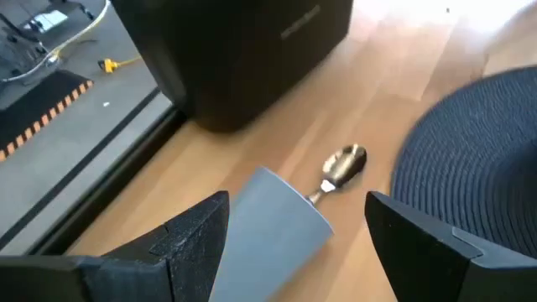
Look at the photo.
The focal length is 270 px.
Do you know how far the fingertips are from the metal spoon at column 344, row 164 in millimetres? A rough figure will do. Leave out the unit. 156
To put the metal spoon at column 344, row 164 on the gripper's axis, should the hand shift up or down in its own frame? down
